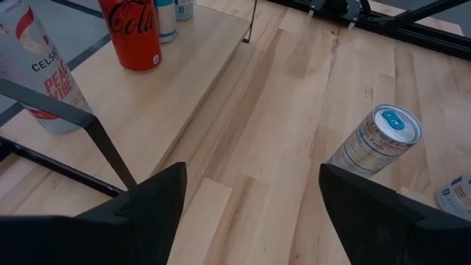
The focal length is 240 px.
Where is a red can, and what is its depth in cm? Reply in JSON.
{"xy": [129, 17], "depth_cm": 29.7}
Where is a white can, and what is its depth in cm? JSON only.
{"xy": [452, 194], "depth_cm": 32.6}
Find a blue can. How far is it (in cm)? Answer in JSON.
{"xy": [185, 13], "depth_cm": 45.8}
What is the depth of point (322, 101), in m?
0.447
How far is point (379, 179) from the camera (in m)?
0.364
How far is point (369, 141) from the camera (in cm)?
25.5
